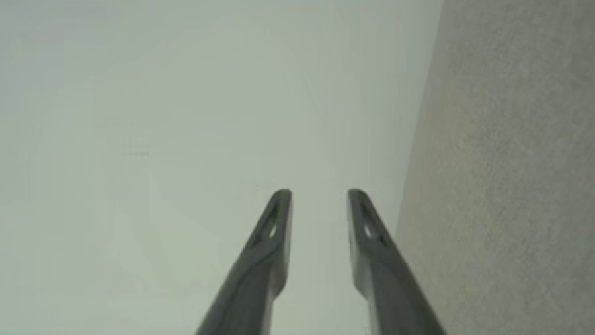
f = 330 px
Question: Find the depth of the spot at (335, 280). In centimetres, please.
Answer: 89.1 centimetres.

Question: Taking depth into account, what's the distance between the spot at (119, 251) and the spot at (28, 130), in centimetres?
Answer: 35.6 centimetres.

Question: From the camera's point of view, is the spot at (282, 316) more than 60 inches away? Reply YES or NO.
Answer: NO.

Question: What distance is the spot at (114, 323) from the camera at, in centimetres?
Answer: 104.6 centimetres.

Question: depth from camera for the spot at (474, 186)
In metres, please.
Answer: 0.238 metres.

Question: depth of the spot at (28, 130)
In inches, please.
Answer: 26.1 inches.

